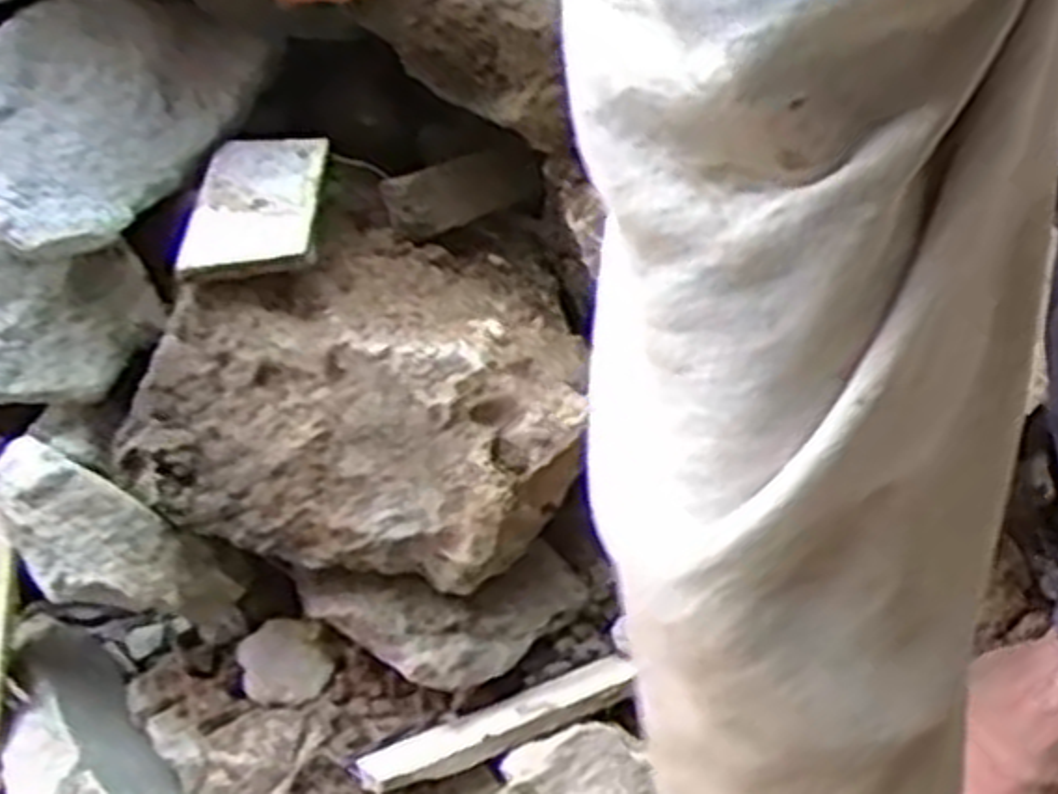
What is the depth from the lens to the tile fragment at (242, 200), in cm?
49.5
